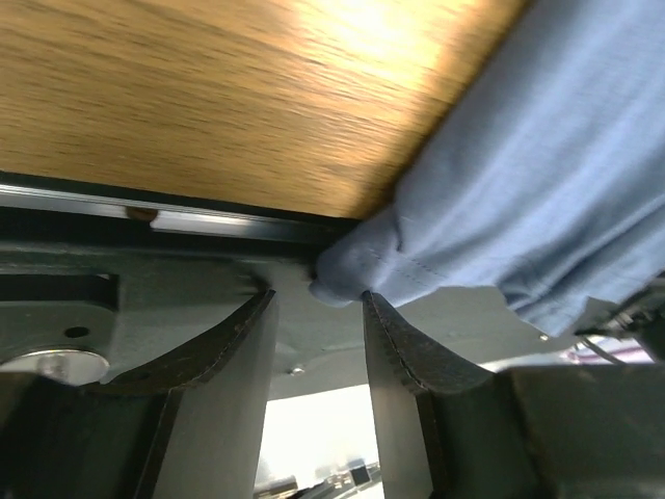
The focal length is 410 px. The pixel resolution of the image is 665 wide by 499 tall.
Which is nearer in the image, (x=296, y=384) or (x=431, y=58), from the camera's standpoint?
(x=431, y=58)

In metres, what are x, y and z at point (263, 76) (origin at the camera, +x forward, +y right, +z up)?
(0.079, -0.014, 0.035)

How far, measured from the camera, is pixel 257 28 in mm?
71

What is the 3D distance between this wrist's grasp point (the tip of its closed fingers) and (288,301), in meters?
0.012

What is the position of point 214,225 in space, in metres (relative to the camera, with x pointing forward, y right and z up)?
(0.117, -0.035, 0.009)

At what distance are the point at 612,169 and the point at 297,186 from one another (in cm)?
11.7

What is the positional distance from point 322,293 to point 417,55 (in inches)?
3.48

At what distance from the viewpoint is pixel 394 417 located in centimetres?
7.4

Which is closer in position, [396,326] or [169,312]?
[396,326]

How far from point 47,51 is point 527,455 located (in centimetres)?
8.3

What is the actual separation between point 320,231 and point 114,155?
6.9 centimetres

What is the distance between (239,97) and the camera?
81mm

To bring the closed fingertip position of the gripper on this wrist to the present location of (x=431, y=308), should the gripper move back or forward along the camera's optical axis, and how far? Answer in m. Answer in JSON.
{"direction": "forward", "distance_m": 0.058}

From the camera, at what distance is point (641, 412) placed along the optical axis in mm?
31

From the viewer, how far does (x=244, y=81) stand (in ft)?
0.257

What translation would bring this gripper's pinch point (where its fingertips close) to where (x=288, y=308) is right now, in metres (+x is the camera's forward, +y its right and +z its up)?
(0.005, -0.012, -0.004)

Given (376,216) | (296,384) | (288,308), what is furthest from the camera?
(296,384)

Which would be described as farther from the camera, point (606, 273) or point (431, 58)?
point (606, 273)

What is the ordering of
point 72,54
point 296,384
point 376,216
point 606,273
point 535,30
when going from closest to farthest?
point 72,54 < point 535,30 < point 376,216 < point 606,273 < point 296,384

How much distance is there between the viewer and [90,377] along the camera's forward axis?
0.141m

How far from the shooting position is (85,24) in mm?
62

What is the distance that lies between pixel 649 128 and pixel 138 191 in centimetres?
15.7

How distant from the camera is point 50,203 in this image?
0.094 m

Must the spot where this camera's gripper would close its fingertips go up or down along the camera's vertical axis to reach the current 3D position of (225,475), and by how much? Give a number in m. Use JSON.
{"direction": "down", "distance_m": 0.028}

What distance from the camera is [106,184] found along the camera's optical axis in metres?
0.086

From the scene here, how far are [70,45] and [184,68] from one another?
17mm

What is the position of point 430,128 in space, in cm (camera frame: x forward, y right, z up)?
(10.6, 2.5, 3.3)
